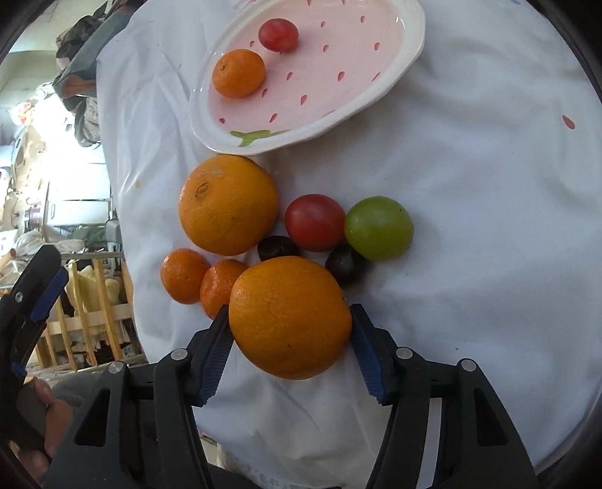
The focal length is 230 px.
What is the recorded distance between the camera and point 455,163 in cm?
8.4

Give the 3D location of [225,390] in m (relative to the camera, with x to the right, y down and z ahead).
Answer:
(-0.052, 0.110, 0.153)

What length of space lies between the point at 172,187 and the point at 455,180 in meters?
0.212

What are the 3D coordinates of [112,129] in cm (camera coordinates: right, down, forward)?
(-32.7, -22.0, 28.4)

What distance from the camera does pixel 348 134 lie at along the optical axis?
0.115 m

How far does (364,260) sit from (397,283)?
0.020 meters

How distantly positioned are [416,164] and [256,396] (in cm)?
17.3

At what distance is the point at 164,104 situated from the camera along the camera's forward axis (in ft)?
0.668

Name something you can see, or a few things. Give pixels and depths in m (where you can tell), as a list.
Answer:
- green fruit [378, 227]: 0.093 m
- small mandarin [238, 73]: 0.132 m
- red grape [278, 35]
- red fruit [314, 222]: 0.112 m
- wooden rack [94, 316]
- pink strawberry-pattern plate [395, 63]: 0.078 m

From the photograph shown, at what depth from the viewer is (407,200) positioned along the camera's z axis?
0.101m

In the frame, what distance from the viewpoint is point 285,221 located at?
12.3cm

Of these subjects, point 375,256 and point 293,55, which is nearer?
point 375,256

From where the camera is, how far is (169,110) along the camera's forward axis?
199 mm

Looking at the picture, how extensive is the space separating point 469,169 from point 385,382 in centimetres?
9.8

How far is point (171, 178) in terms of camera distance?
0.188 m

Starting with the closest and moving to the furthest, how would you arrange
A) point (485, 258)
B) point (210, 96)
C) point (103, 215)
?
point (485, 258) < point (210, 96) < point (103, 215)

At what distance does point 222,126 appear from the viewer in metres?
0.153

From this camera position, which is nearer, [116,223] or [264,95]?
[264,95]
